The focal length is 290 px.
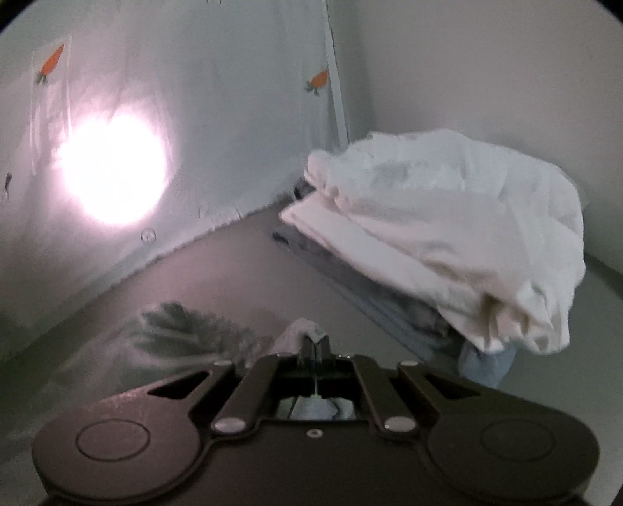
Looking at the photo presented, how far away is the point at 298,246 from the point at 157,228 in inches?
11.06

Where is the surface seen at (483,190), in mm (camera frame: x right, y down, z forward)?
(185, -92, 281)

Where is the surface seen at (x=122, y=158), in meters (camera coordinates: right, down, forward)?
(-0.308, -0.180, 0.356)

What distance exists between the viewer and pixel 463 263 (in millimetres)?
195

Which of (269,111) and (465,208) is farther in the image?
(269,111)

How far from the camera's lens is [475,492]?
0.03m

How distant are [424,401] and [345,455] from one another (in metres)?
0.03

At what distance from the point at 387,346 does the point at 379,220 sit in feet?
0.40

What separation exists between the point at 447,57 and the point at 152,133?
1.584 ft

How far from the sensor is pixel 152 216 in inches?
17.63

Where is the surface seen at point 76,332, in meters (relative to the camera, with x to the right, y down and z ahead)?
(-0.422, 0.106, 0.367)

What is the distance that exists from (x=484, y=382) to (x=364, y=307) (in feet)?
0.49

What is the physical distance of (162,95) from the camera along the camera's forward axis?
34.1cm

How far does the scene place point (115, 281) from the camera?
0.44 meters

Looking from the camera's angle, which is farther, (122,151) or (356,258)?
(122,151)

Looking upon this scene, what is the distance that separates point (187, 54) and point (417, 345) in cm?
51.3

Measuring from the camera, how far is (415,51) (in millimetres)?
366

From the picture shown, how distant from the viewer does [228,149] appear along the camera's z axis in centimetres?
45.6

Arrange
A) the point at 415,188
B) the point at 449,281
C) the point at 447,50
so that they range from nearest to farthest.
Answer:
1. the point at 449,281
2. the point at 415,188
3. the point at 447,50

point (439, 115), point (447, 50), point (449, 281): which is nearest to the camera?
point (449, 281)

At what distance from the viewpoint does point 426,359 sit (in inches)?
9.80

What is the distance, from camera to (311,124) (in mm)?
500

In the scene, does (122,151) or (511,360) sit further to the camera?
(122,151)
